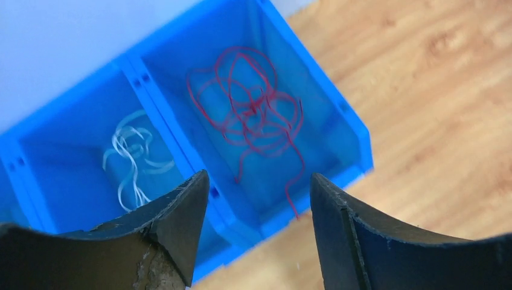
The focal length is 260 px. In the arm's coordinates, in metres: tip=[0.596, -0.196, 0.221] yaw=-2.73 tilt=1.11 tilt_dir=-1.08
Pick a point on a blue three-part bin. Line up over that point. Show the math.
Blue three-part bin: at (61, 180)
Going straight down, the gripper lands at: (279, 193)
Gap right in the image ≈ -0.236 m
Gap up in the image ≈ 0.006 m
Image right, in the arm's axes = (cos(yaw), sin(yaw)) = (cos(-2.73), sin(-2.73)) = (-0.916, -0.400)
Image up, in the arm's axes = (-sin(yaw), cos(yaw)) = (0.400, -0.916)
Move = gap right × image right + gap up × image up = -0.236 × (-0.916, -0.400) + 0.006 × (0.400, -0.916) = (0.219, 0.089) m
Target = tip + move = (0.596, -0.196) + (0.219, 0.089) = (0.815, -0.107) m
Distance to move = √(0.219² + 0.089²) = 0.236 m
Lined up before moving (within 0.02 m)? 0.236 ≥ 0.02, so no
